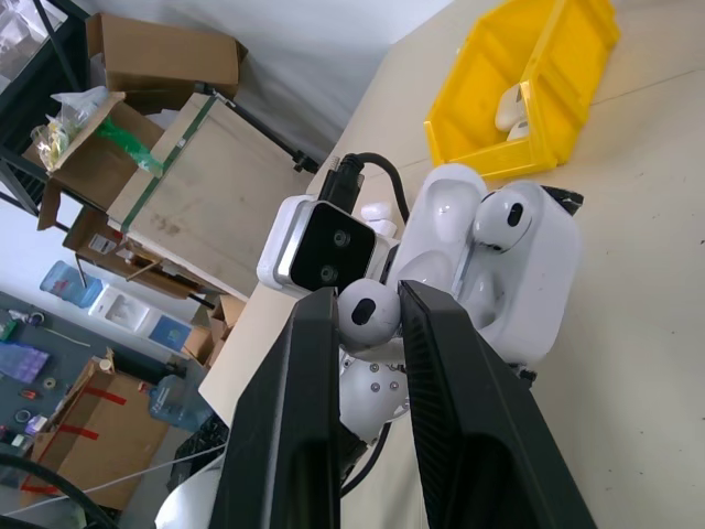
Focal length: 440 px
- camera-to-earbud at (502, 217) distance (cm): 12.2
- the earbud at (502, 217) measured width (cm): 1.5
